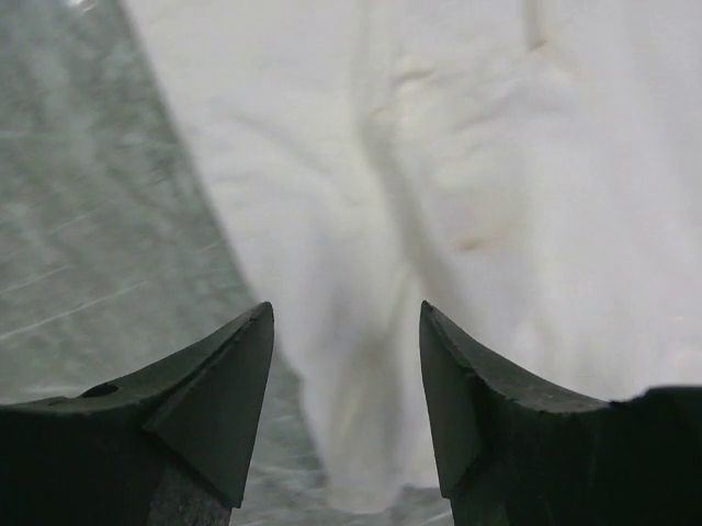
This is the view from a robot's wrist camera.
distance camera the spot at <521, 488>
Give it in meters. No need to be exact. Leave out the unit.
0.06
Camera distance of the spot at <347, 256> in meters? No need to be exact. Leave out the unit.
0.24
does the spot at <224, 205> exceed 0.3m in distance from the camera
Nope.
Which is farther away in this picture, the spot at <284, 353> or the spot at <142, 140>?
spot at <284, 353>
Is it the case that the spot at <88, 370> lies farther from the camera than the spot at <187, 392>?
Yep.
How far do you reckon the spot at <88, 370> is from the spot at <521, 488> in meters? No need to be exact. Leave out the unit.
0.25
